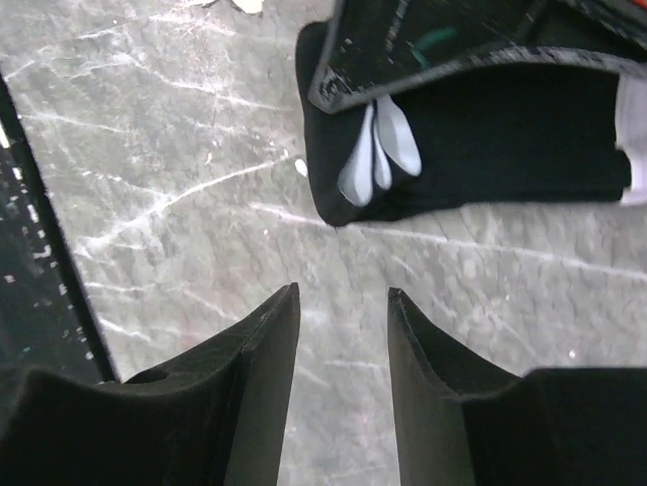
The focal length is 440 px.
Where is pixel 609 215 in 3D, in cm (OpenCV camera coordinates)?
(14.0, -1.4, 20.3)

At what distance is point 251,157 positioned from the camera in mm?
220

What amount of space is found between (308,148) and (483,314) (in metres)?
0.12

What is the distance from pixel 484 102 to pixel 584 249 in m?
0.09

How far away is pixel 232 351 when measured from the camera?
0.09 meters

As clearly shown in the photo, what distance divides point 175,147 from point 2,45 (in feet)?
0.31

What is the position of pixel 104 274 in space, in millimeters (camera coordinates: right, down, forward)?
(-118, 17, 246)

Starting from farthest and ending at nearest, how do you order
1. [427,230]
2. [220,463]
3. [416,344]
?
[427,230] → [416,344] → [220,463]

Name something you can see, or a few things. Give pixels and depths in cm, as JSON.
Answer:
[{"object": "marble-patterned desk", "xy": [174, 203], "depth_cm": 23.1}, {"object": "black underwear", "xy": [487, 152], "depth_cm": 18.0}]

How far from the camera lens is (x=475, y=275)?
8.63 inches

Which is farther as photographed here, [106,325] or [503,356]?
[106,325]

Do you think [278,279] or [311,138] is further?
[278,279]

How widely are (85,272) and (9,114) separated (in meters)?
0.09

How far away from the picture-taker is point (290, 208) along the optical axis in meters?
0.22

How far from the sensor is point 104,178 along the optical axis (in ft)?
0.76

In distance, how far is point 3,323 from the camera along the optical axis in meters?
0.26

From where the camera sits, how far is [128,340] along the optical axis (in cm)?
25.5

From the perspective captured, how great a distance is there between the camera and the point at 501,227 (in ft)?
0.69
